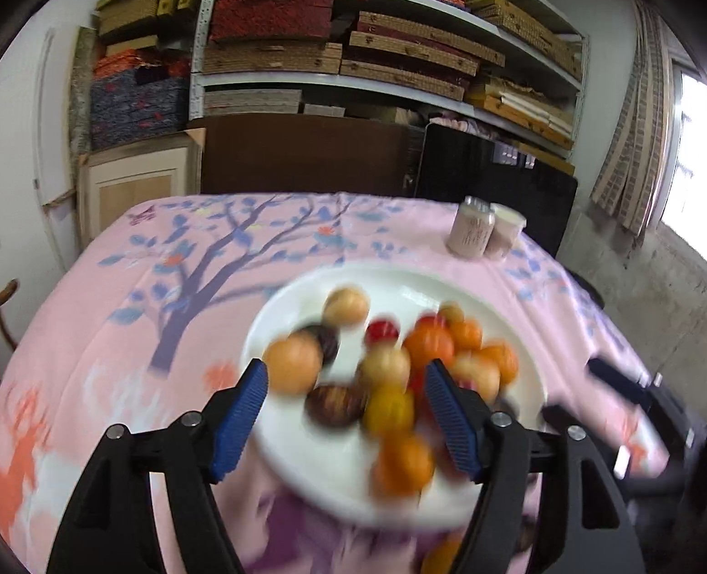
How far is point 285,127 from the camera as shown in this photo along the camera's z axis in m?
0.92

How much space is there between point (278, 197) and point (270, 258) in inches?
8.36

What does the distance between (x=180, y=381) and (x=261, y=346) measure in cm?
8.0

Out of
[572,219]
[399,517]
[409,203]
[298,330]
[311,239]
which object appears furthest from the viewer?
[572,219]

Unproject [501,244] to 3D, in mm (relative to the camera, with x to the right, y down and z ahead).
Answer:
(254, -74, 432)

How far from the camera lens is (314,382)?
188 mm

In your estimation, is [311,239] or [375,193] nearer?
[311,239]

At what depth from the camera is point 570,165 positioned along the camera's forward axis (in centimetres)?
110.2

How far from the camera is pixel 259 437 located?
13.9cm

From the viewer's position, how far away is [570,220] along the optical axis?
1266 mm

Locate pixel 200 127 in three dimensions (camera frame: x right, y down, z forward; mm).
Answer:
(-585, -624, 834)

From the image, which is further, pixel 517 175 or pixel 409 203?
pixel 517 175

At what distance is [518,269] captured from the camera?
440 mm

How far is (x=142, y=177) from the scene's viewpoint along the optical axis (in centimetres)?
81.6

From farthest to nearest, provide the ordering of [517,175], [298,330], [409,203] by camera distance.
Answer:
[517,175] > [409,203] > [298,330]

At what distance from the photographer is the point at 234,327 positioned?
0.25 m

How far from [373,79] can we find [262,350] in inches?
43.06

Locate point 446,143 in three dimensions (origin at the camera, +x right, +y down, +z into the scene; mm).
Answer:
(369, -563, 958)

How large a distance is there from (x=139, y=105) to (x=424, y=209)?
125.3 centimetres

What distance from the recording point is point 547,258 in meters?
0.47

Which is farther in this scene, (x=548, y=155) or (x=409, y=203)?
(x=548, y=155)

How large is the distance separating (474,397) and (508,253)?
1.607ft
